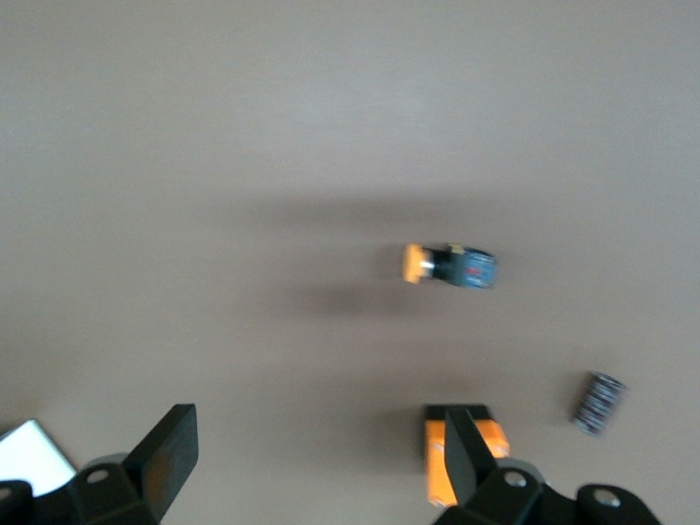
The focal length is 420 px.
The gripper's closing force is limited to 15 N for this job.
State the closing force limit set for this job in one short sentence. The closing force limit is 15 N.
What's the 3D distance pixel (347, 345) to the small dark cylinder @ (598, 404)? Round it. 0.28 m
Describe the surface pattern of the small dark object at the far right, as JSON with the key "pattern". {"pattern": "ribbed"}
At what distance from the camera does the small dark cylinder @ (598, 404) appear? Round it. 0.45 m
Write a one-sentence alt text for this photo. A wrist-camera view shows a few small objects on a plain grey surface, with black gripper parts along the bottom edge.
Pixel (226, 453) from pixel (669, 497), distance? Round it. 0.52 m
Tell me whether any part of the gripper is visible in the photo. Yes, it is visible.
